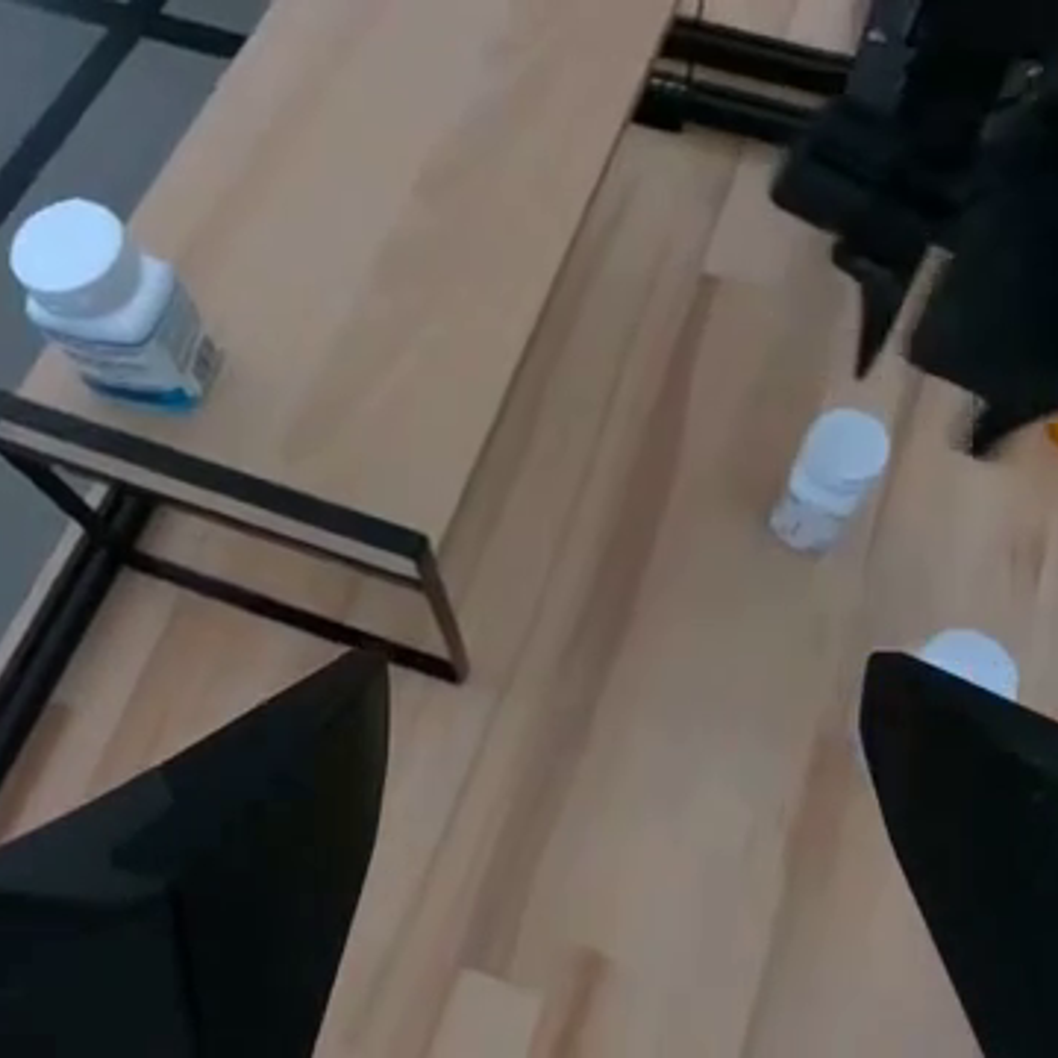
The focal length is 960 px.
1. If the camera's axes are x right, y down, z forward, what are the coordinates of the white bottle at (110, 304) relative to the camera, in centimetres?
(-15.7, -8.2, 33.3)
